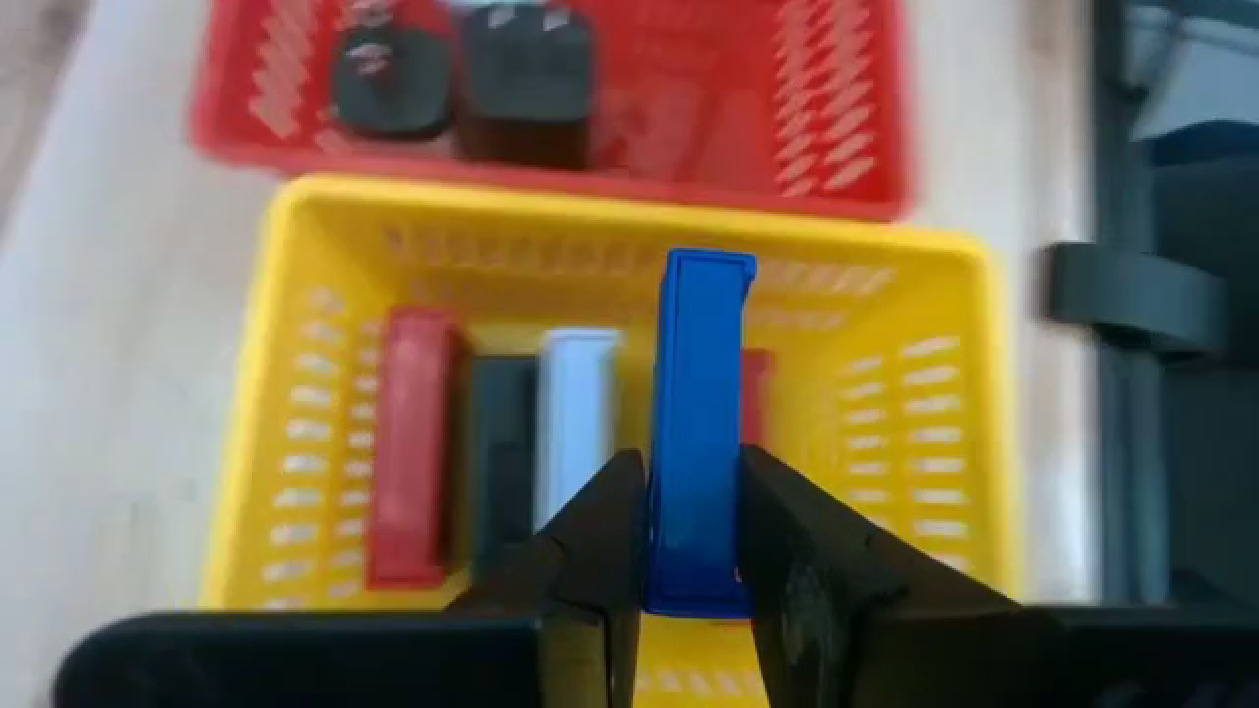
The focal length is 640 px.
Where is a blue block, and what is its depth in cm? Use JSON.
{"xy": [693, 587], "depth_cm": 9.3}
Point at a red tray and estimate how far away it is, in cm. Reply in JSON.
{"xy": [750, 118], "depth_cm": 20.2}
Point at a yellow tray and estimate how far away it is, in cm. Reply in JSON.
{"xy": [872, 313], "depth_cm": 16.3}
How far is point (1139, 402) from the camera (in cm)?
19.8
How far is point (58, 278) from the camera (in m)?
0.172
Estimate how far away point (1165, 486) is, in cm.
19.3
